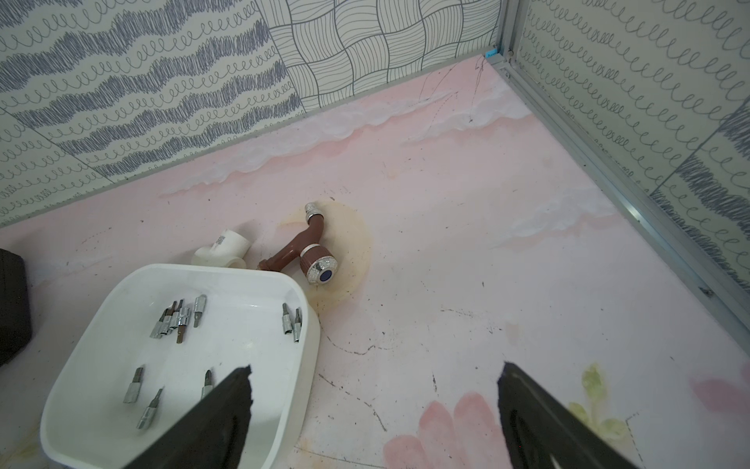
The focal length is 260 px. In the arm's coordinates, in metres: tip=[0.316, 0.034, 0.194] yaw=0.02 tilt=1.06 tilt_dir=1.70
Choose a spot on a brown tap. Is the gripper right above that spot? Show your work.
Brown tap: at (318, 264)
Where the gripper would land: (411, 401)
Gap right in the picture ≈ -0.089 m
Gap up in the picture ≈ 0.119 m
Picture right, in the arm's axes = (cos(yaw), sin(yaw)) = (cos(0.02), sin(0.02)) = (1.000, 0.020)
Picture up, in the arm's axes = (-sin(yaw), cos(yaw)) = (-0.020, 1.000)
Move = gap right × picture right + gap up × picture up = -0.089 × (1.000, 0.020) + 0.119 × (-0.020, 1.000) = (-0.091, 0.117) m
New position = tip + move = (0.316, 0.034) + (-0.091, 0.117) = (0.225, 0.151) m
Distance to move = √((-0.091)² + 0.117²) = 0.148 m
Lined up (within 0.02 m)? 0.148 ≥ 0.02, so no
